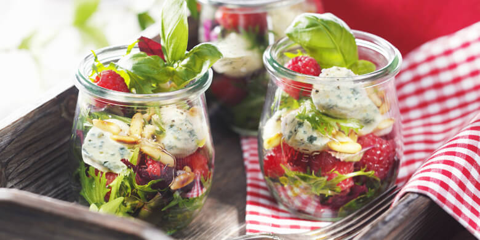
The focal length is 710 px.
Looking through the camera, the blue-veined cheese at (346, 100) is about 346 mm away.
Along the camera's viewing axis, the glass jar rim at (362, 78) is 345 mm out.
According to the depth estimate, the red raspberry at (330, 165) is 352 mm from the camera.
